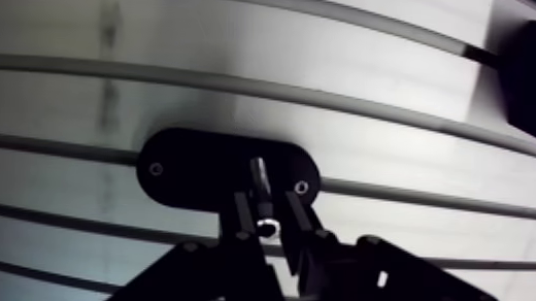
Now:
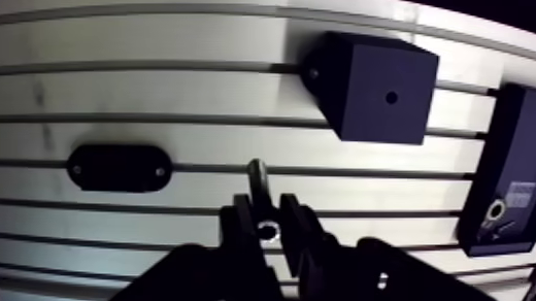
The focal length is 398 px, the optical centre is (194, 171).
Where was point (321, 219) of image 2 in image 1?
[468, 270]
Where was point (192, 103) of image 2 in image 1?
[368, 82]
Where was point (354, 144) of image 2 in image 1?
[527, 174]
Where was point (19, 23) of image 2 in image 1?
out of view
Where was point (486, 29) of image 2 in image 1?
out of view
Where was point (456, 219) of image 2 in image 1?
out of view
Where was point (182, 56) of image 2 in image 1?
[369, 5]
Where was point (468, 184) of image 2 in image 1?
out of view
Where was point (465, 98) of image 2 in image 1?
out of view
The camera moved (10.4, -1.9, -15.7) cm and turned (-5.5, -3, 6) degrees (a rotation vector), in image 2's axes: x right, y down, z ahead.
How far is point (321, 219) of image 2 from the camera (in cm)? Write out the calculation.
Match in image 1: (468, 270)
Lens distortion: too large to triangulate
Depth ≈ 40.4 cm
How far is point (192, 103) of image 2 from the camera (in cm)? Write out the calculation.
Match in image 1: (368, 82)
Lens distortion: too large to triangulate
Depth ≈ 35.1 cm
